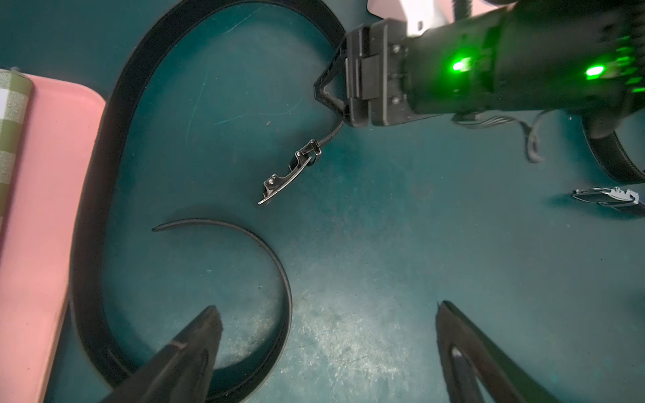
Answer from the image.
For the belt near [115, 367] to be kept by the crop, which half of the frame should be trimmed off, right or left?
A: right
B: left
A
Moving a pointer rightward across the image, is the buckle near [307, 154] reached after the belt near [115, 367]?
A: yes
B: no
A
